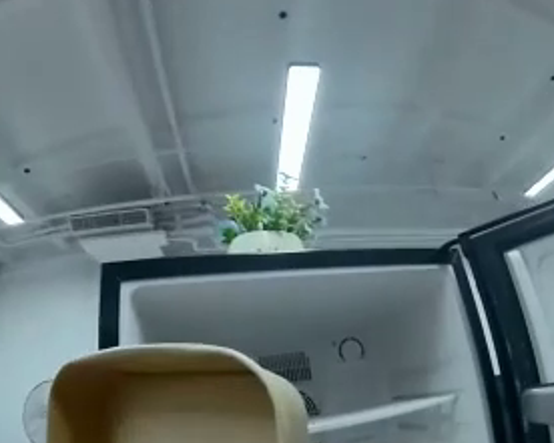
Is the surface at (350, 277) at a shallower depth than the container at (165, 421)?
No
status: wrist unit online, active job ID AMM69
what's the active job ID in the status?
The active job ID is AMM69.
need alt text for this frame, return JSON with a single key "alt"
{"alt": "Low-angle view of an open refrigerator with a potted plant on top and a tan container in the foreground"}
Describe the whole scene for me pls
The camera looks up at an open fridge or freezer with a dark frame and a pale interior, its door swung out to the right. A small plant in a pale pot sits on top, and a tan, open-topped container fills the lower left. Above is a whitish ceiling with bright strip lights.
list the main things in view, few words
Open fridge, potted plant, tan bin, ceiling lights, air vent
